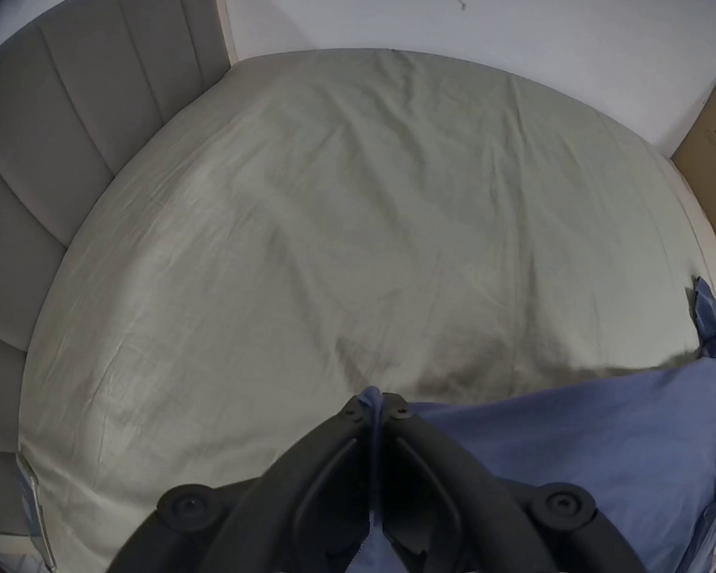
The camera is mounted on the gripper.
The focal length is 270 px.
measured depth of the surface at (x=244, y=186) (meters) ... 0.247
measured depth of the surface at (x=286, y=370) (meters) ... 0.165
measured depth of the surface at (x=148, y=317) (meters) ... 0.184
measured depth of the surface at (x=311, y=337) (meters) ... 0.175
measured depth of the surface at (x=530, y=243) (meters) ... 0.207
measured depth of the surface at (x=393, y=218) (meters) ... 0.219
